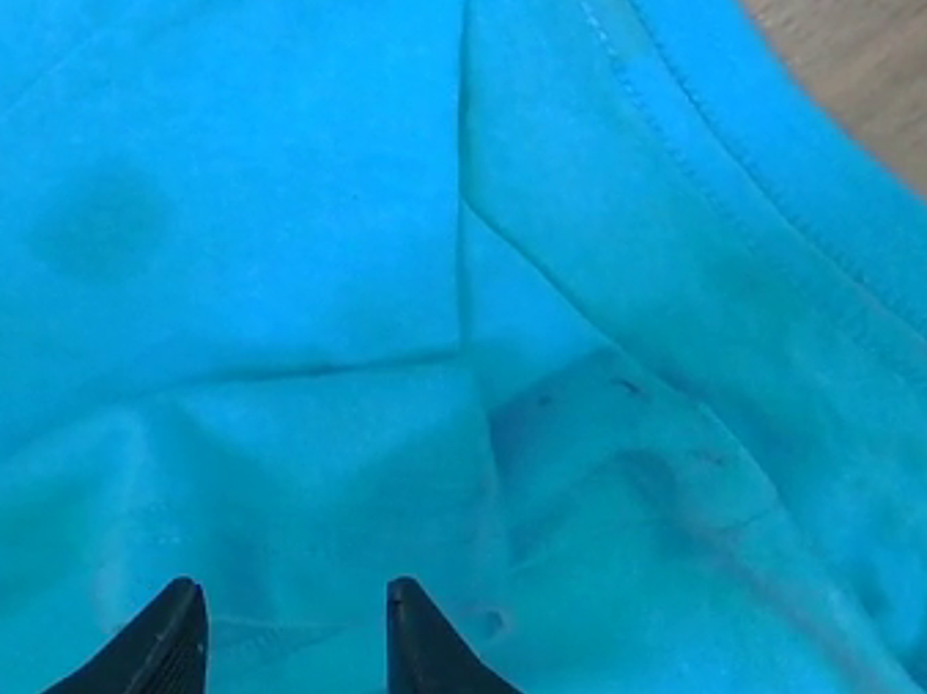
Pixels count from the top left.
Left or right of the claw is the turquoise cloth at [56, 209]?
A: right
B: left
B: left
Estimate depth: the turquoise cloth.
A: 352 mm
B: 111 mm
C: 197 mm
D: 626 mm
C: 197 mm
